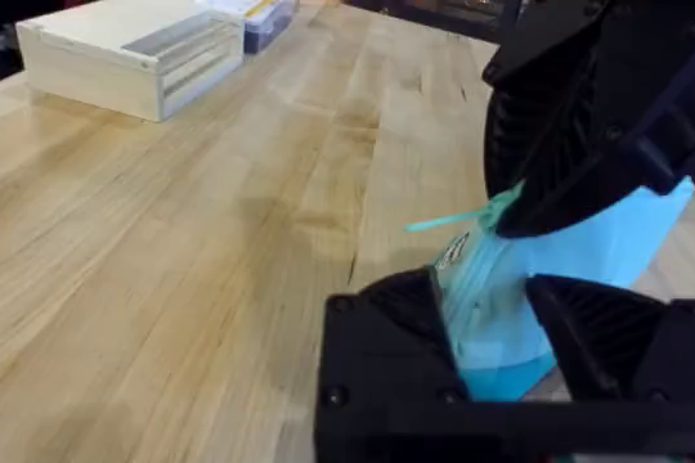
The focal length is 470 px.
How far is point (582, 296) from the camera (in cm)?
16.2
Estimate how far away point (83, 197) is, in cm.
30.1
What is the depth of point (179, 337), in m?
0.234
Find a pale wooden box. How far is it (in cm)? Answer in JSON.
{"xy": [126, 58], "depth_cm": 36.4}
